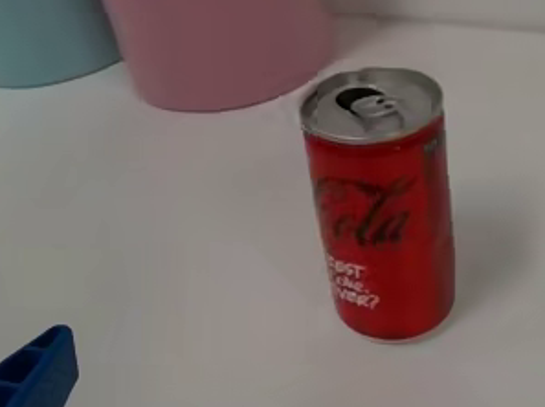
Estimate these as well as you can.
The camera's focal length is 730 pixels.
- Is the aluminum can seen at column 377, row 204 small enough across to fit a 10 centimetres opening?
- Yes.
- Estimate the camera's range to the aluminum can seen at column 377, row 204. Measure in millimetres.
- 256 millimetres.
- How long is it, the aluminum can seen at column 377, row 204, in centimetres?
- 11.0 centimetres.
